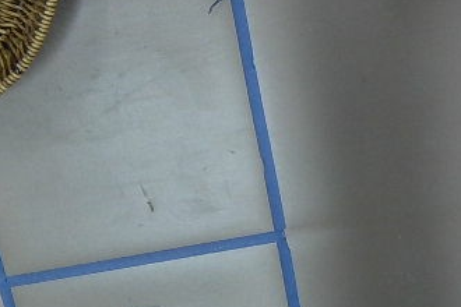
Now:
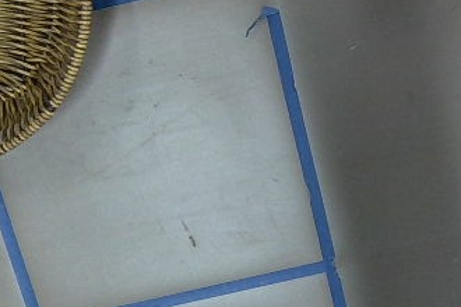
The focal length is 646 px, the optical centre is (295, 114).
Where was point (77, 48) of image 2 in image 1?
[45, 15]
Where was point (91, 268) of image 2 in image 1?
[53, 227]
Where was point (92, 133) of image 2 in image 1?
[59, 98]
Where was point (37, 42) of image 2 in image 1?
[8, 8]
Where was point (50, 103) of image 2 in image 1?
[17, 66]
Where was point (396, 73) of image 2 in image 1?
[350, 55]
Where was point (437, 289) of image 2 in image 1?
[382, 263]
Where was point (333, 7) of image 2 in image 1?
out of view
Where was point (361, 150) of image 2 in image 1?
[314, 127]
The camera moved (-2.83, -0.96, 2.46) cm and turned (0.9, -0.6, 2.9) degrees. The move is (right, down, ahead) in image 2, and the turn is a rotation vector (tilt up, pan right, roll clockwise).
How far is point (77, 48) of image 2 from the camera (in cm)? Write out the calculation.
Same point in image 1: (45, 15)
Lens distortion: small
Corrected for the turn = (45, 15) rotated by (-0.9, 0.6, -2.9) degrees = (49, 38)
Parallax in x = 49 − 77 = -28 px
Pixels from centre = 49 − 295 = -246 px
Depth = (focal length × move right − pixels from centre × move ahead) ÷ parallax = (646 × (-2.83) − (-246) × 2.46) ÷ (-28) = (-1828.18 − (-605.16)) ÷ (-28) = -1223.02 ÷ (-28) = 43.7 cm
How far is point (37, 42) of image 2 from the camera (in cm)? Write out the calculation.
Same point in image 1: (8, 8)
Lens distortion: small
Corrected for the turn = (8, 8) rotated by (-0.9, 0.6, -2.9) degrees = (12, 33)
Parallax in x = 12 − 37 = -25 px
Pixels from centre = 12 − 295 = -283 px
Depth = (focal length × move right − pixels from centre × move ahead) ÷ parallax = (646 × (-2.83) − (-283) × 2.46) ÷ (-25) = (-1828.18 − (-696.18)) ÷ (-25) = -1132 ÷ (-25) = 45.3 cm
